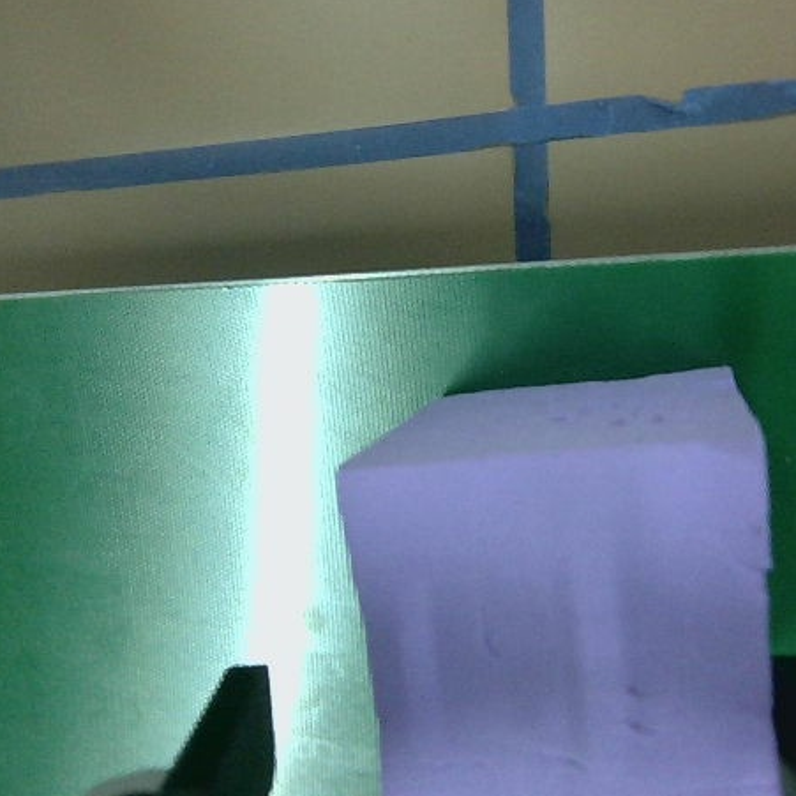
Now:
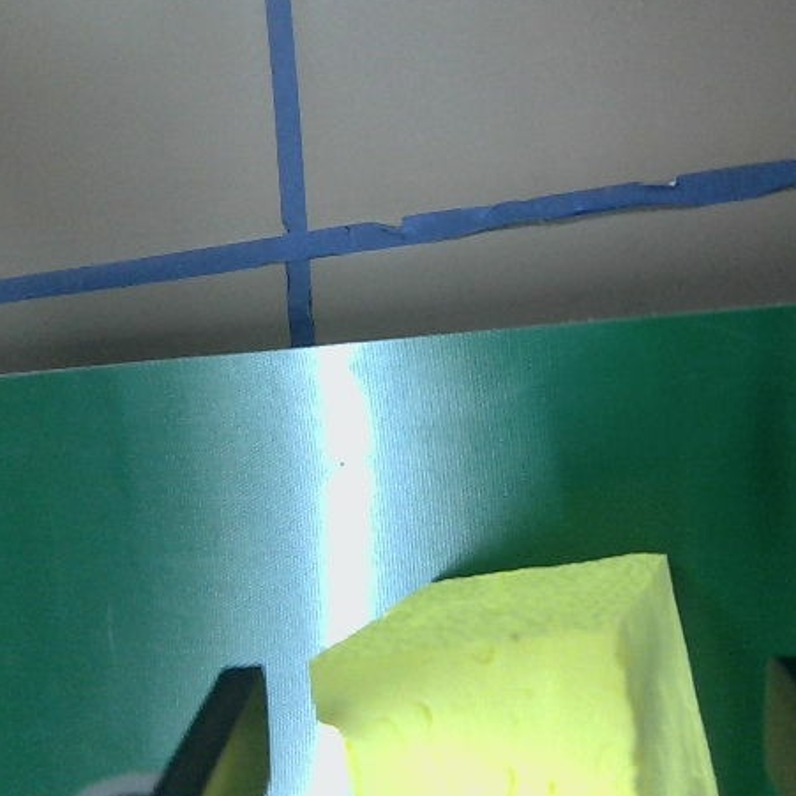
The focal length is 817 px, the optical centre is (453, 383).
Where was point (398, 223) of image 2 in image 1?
[677, 97]
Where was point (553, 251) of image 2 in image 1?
out of view
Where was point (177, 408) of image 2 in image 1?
[484, 331]
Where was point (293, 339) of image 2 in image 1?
[520, 246]
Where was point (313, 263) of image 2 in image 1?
[552, 148]
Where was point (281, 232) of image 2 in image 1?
[508, 105]
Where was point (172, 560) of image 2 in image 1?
hidden
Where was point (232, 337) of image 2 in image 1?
[431, 241]
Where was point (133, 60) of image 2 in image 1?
out of view
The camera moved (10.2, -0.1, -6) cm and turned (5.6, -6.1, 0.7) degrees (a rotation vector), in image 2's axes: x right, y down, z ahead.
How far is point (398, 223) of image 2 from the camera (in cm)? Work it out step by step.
In image 1: (677, 97)
Lens distortion: small
With the camera's turn undone = (677, 97) rotated by (-5.6, 6.1, -0.7) degrees = (762, 172)
Shift in x = 762 − 398 = 364 px
Pixels from centre = 762 − 453 = 309 px
Depth = (focal length × move right − pixels from centre × move ahead) / shift = (817 × 10.2 − 309 × (-6)) / 364 = (8333.4 − (-1854)) / 364 = 10187.4 / 364 = 28.0 cm
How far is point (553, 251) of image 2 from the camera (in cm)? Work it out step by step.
In image 1: out of view, so can't triangulate
Depth ≈ 26.0 cm
